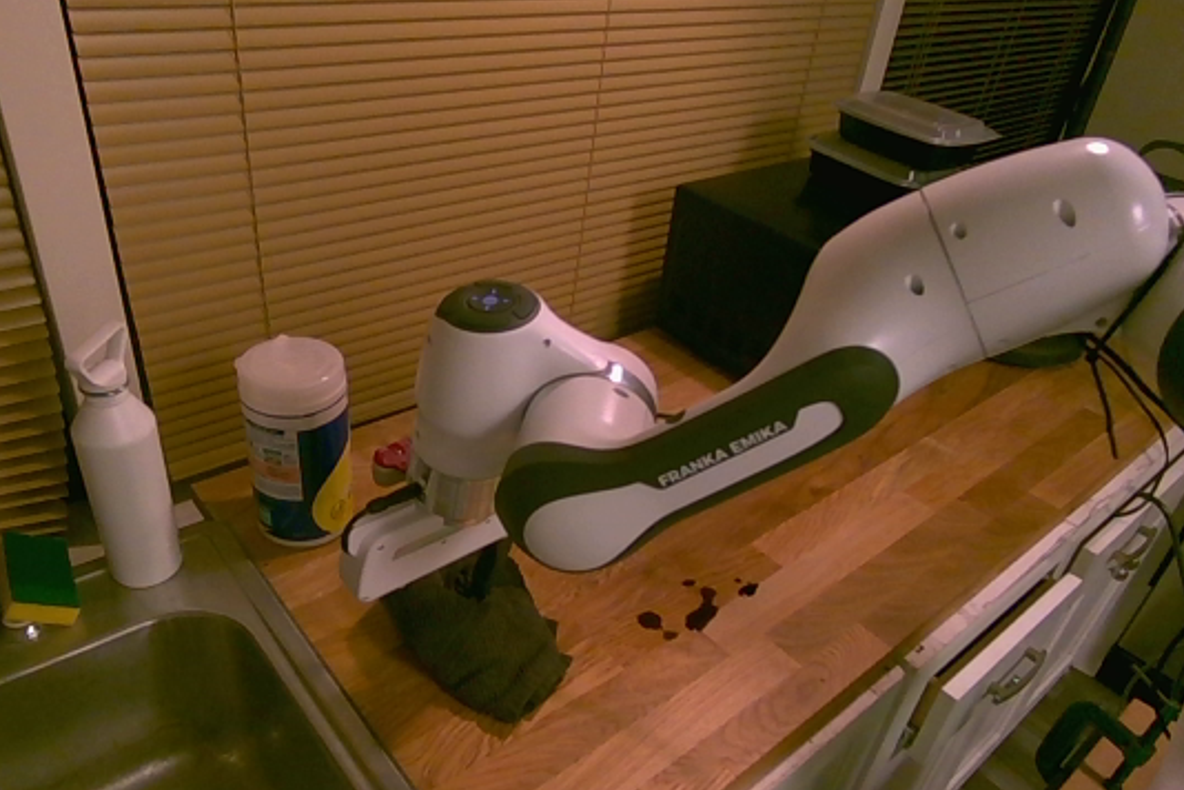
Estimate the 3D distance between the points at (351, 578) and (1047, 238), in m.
0.53
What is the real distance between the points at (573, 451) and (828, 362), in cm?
16.0
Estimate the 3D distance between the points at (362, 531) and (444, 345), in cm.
16.8
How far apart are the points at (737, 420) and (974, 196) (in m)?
0.18
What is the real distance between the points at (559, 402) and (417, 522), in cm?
16.5
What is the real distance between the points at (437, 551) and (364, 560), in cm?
7.2
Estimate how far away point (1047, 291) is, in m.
0.48
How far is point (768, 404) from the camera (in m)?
0.51
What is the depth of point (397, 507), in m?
0.68
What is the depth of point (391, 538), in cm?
67.6
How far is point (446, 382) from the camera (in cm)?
61.1
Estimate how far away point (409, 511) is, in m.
0.69
